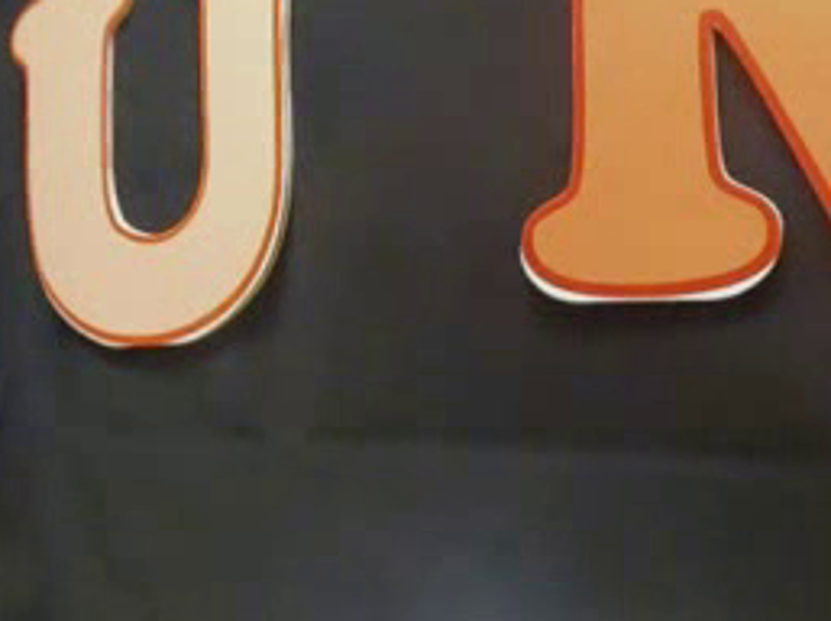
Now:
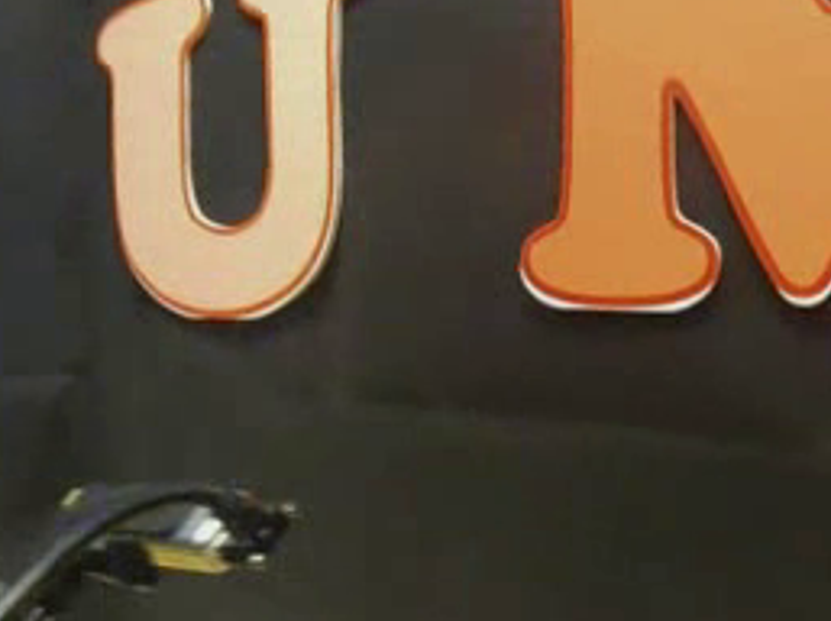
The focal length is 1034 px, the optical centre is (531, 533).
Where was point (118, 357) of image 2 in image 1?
[34, 400]
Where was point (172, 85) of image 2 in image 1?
[94, 73]
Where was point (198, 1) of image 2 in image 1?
out of view
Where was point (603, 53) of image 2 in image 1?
out of view
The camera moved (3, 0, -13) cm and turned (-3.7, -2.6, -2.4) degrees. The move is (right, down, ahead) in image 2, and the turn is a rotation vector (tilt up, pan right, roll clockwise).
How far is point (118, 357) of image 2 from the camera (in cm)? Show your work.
Same point in image 1: (34, 400)
Lens distortion: too large to triangulate
Depth by eye ≈ 77.8 cm
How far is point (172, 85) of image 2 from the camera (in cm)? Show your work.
Same point in image 1: (94, 73)
Lens distortion: too large to triangulate
Depth by eye ≈ 68.4 cm
